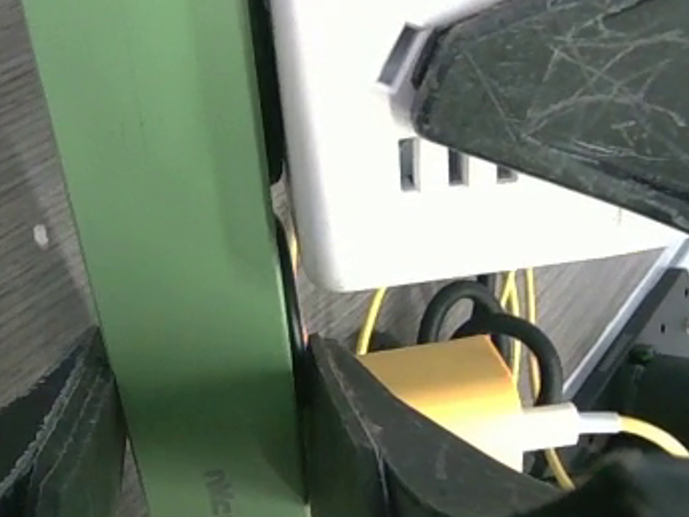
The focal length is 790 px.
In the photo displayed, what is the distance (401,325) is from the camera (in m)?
0.288

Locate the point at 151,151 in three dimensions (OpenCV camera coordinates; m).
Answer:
(-0.027, -0.015, 0.106)

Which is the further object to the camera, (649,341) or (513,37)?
(649,341)

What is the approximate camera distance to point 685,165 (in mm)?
99

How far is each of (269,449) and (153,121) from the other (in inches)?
2.35

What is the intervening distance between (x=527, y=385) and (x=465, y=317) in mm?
71

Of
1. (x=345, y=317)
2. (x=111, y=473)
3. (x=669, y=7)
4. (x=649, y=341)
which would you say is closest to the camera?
(x=669, y=7)

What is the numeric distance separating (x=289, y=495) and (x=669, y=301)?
1.252ft

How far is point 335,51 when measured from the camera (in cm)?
9.7

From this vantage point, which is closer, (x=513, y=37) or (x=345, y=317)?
(x=513, y=37)

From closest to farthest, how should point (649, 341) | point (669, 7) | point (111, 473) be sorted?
point (669, 7) → point (111, 473) → point (649, 341)

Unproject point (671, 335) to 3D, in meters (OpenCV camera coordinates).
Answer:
(0.183, 0.044, 0.473)

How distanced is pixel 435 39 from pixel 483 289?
20.4cm

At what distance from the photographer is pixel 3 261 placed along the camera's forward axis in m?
0.169

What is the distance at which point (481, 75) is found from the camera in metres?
0.093

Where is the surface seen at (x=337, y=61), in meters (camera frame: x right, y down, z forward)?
(-0.001, -0.024, 0.097)

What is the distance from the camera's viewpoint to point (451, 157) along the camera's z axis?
0.108m

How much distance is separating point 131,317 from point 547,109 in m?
0.065

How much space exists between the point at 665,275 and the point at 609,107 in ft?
1.364

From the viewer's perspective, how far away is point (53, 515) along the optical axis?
0.267 feet

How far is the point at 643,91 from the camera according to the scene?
9.5 cm

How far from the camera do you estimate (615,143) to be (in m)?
0.097
